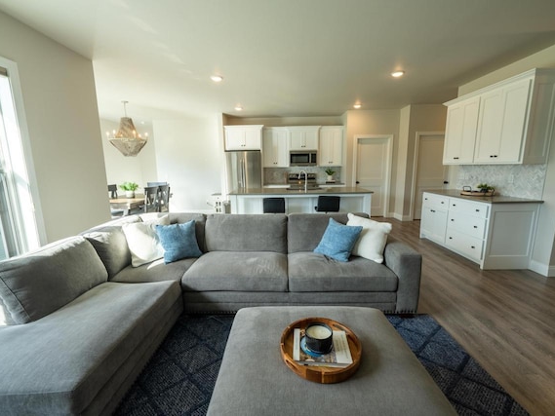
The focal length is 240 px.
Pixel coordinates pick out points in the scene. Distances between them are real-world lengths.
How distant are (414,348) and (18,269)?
264 cm

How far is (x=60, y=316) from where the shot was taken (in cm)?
142

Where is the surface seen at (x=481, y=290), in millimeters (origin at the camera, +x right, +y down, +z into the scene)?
(2187, 891, 2552)

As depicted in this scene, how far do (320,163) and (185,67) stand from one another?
12.8ft

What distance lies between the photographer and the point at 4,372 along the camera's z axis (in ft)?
3.37

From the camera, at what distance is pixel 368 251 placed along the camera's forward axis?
2.22 m

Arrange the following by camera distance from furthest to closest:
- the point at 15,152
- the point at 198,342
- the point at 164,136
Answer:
the point at 164,136, the point at 15,152, the point at 198,342

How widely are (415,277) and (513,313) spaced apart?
1.08 meters

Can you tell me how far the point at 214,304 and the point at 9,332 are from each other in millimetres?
1195

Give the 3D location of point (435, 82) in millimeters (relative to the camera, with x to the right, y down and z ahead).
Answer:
(2518, -2005, 3792)

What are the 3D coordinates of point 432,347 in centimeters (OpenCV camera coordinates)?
(114, 103, 175)

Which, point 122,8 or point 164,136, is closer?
point 122,8

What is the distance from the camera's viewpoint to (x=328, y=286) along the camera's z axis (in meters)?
1.98

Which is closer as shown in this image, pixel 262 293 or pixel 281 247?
pixel 262 293

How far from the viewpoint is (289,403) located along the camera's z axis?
905 mm

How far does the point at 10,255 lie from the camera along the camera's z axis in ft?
7.18

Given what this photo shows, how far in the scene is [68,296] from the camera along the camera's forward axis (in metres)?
1.58

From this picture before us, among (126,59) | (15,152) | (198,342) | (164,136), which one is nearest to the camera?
(198,342)

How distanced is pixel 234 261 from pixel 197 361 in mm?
814

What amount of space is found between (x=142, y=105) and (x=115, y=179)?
291 centimetres

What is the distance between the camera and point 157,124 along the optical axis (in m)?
6.56

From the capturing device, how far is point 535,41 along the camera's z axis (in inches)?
102

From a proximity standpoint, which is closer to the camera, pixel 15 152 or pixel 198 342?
pixel 198 342
